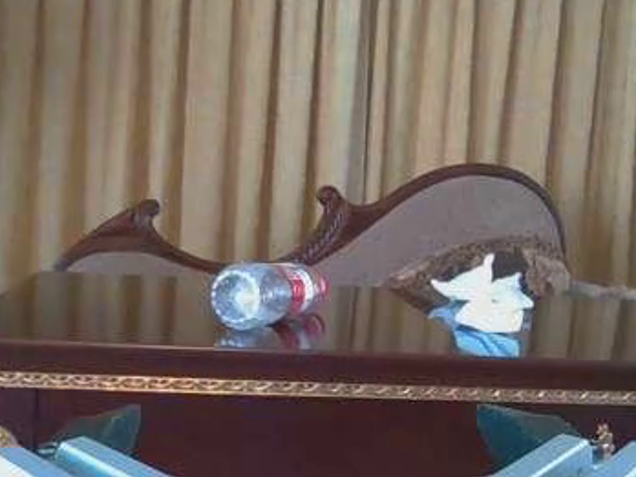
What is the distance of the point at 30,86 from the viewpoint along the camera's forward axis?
2.61 metres

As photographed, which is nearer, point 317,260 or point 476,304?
point 476,304

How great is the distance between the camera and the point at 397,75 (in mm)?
2899

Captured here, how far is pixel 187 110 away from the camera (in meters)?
2.73

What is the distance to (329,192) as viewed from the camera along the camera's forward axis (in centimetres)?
227.3

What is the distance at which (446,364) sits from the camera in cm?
66.1

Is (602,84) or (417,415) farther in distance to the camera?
(602,84)

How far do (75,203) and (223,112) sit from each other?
0.66 metres

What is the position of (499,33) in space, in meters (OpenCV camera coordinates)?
(0.733, -0.828, 2.967)

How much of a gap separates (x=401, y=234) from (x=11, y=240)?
1.46 metres

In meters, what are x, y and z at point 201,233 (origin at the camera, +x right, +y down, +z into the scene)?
(-0.449, -0.021, 2.764)

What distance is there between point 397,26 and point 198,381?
2488 mm

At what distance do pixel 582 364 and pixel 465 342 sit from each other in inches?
4.31

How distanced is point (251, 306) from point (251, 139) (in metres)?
2.15

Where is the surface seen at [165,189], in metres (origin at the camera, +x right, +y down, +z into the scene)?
(-0.586, -0.189, 2.735)

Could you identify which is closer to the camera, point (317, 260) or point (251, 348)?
point (251, 348)

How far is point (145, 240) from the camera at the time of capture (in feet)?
7.16

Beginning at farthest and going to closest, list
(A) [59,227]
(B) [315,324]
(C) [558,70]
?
(C) [558,70] → (A) [59,227] → (B) [315,324]

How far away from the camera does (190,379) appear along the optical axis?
2.048 ft

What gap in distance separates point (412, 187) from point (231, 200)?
0.78 m

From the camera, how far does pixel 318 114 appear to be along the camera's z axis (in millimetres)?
2795

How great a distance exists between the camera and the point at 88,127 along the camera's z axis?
8.754 feet

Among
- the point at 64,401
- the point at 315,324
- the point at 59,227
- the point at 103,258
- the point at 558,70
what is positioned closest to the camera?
the point at 64,401
